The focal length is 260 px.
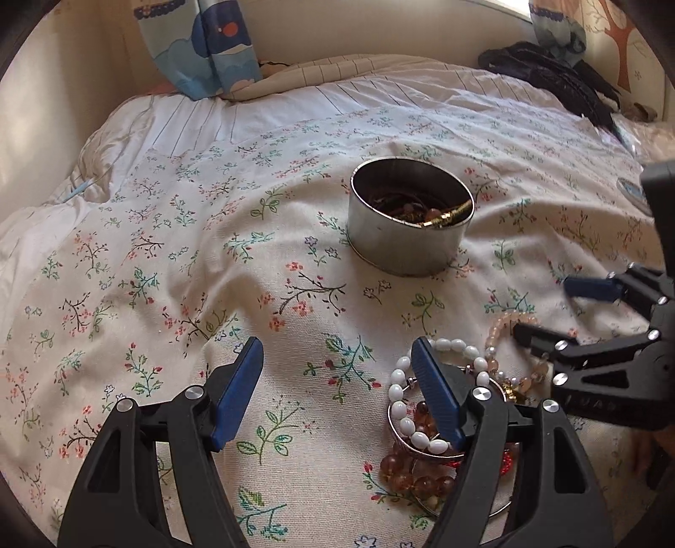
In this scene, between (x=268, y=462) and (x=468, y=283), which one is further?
(x=468, y=283)

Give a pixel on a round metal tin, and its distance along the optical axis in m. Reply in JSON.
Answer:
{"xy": [407, 245], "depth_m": 0.167}

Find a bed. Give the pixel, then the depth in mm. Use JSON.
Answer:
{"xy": [177, 236], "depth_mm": 253}

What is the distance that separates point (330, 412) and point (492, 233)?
0.649 feet

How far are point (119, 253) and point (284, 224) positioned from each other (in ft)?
0.75

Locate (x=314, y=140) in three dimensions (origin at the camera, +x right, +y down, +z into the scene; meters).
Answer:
(-0.033, -0.207, 0.364)

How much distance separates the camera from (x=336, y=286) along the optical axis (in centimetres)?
17.6

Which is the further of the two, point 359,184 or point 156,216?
point 156,216

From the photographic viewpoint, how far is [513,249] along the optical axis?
0.18 metres

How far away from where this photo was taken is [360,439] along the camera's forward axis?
0.12 metres

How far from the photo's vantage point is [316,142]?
14.07 inches

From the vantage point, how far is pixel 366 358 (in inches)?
5.60

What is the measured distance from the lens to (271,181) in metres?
0.27

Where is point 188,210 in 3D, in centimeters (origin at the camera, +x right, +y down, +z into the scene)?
(-18.5, -8.1, 28.3)

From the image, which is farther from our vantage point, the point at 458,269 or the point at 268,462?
the point at 458,269

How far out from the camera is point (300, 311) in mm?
153

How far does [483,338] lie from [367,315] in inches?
3.11

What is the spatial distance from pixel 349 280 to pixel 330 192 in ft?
0.34

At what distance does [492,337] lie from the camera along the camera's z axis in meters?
0.14
